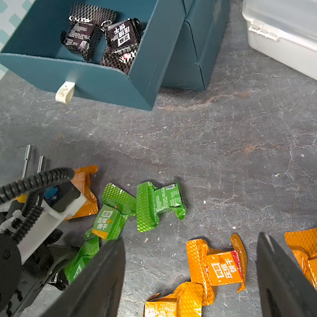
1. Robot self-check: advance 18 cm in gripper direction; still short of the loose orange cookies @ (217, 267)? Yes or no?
No
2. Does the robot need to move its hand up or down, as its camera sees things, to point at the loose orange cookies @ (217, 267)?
down
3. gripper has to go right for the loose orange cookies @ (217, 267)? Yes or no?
Yes
